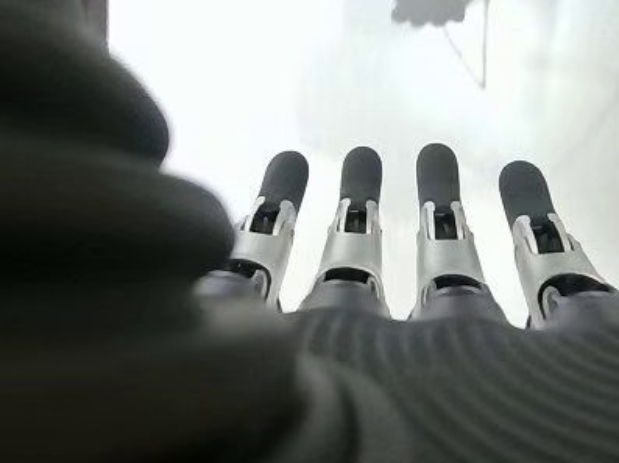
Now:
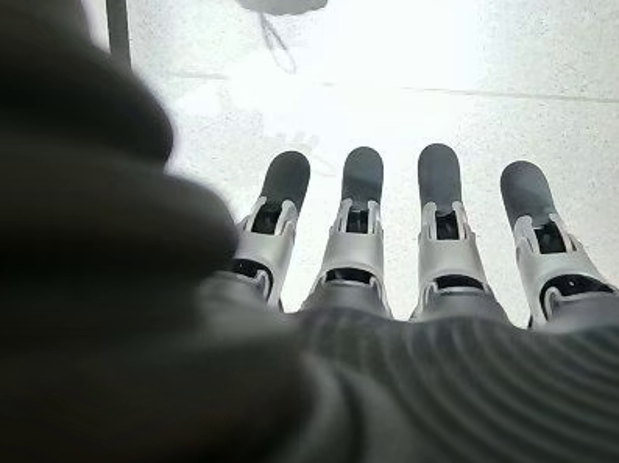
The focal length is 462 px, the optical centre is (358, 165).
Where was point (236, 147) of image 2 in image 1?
[158, 50]
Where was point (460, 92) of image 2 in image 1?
[376, 26]
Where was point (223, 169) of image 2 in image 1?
[146, 69]
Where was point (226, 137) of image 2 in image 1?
[151, 39]
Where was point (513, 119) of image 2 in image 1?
[430, 63]
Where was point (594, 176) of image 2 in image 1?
[515, 142]
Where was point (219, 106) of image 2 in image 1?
[146, 8]
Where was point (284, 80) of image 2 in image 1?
out of view
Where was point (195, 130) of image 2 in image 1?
[125, 27]
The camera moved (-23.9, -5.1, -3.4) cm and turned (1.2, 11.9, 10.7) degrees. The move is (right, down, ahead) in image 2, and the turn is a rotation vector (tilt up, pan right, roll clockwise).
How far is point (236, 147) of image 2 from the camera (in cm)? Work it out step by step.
Match in image 1: (158, 50)
Lens distortion: small
Corrected for the turn = (158, 50) rotated by (-1.2, -11.9, -10.7) degrees = (12, 100)
Shift in x = 12 - 236 = -224 px
Pixels from centre = 12 - 358 = -346 px
Depth = (focal length * move right - pixels from centre * move ahead) / shift = (462 * (-23.9) - (-346) * (-3.4)) / (-224) = (-11041.8 - 1176.4) / (-224) = -12218.2 / (-224) = 54.5 cm
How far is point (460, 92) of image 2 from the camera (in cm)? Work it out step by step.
Match in image 1: (376, 26)
Lens distortion: small
Corrected for the turn = (376, 26) rotated by (-1.2, -11.9, -10.7) degrees = (254, 42)
Shift in x = 254 - 460 = -206 px
Pixels from centre = 254 - 358 = -104 px
Depth = (focal length * move right - pixels from centre * move ahead) / shift = (462 * (-23.9) - (-104) * (-3.4)) / (-206) = (-11041.8 - 353.6) / (-206) = -11395.4 / (-206) = 55.3 cm
